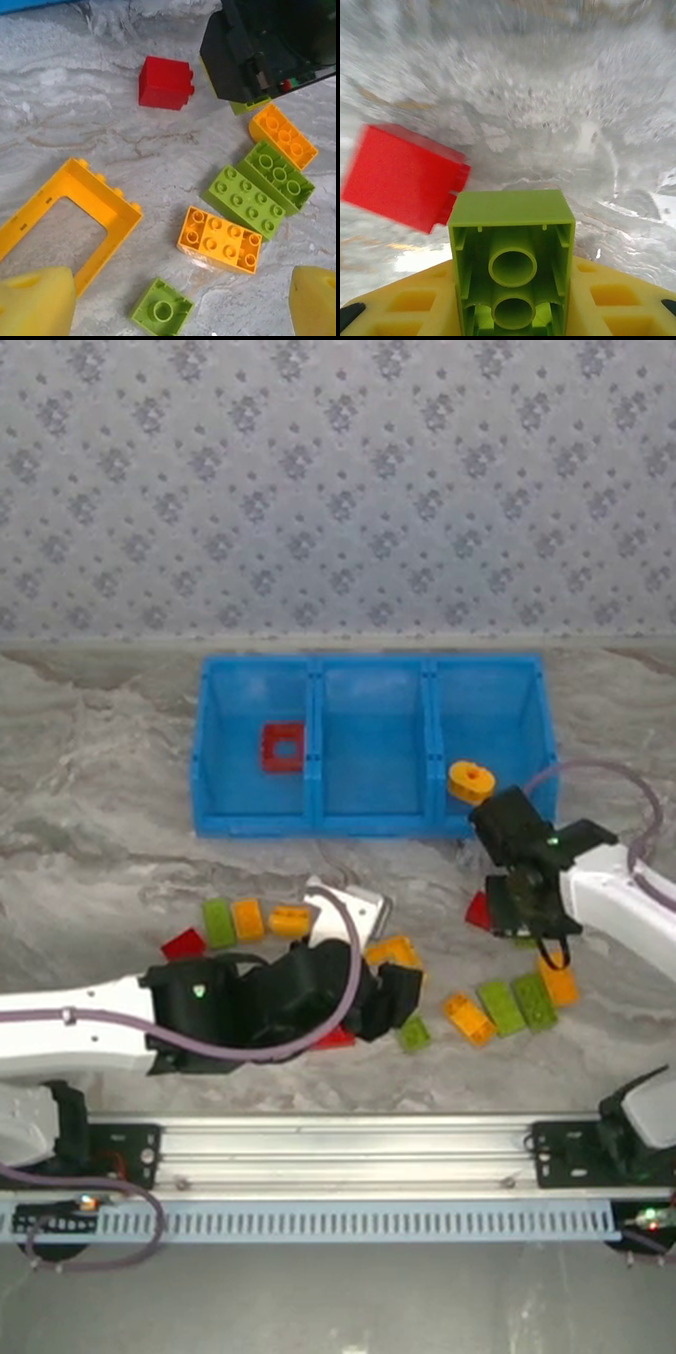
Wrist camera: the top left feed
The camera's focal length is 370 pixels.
the orange six-stud brick at pixel 220,239 grip opening ... 0.035 metres
the orange six-stud brick at pixel 220,239 maximum length ... 0.061 metres
the small green single-stud square at pixel 164,309 depth estimate ... 0.242 metres
measured distance the orange six-stud brick at pixel 220,239 to the small green single-stud square at pixel 164,309 ... 0.065 metres
